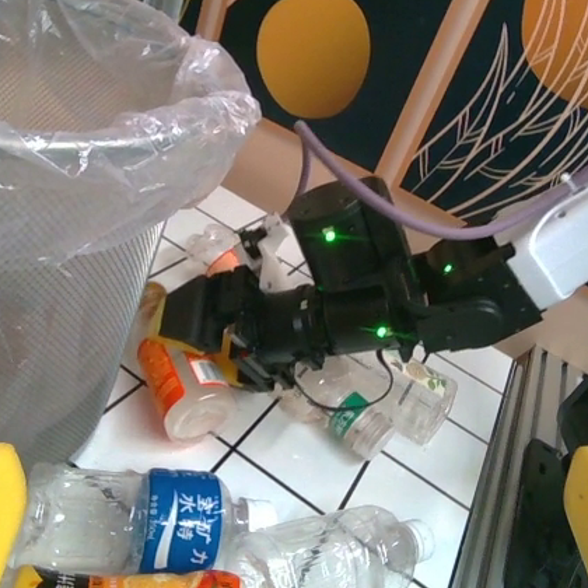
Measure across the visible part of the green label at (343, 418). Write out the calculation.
Real span ≈ 4.0 cm
Edge pixels: (333, 432), (360, 396)
Span in the image = sqrt((360 - 333)^2 + (432 - 396)^2) = 45 px
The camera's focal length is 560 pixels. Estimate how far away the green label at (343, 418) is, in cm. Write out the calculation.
Distance = focal length * real span / span in the image = 560 * 4.0 / 45 = 49.8 cm
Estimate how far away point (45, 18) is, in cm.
38.5
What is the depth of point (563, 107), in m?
0.671
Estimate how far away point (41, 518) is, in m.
0.326
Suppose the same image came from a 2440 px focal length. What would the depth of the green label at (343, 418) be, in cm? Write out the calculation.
Distance = focal length * real span / span in the image = 2440 * 4.0 / 45 = 216.9 cm
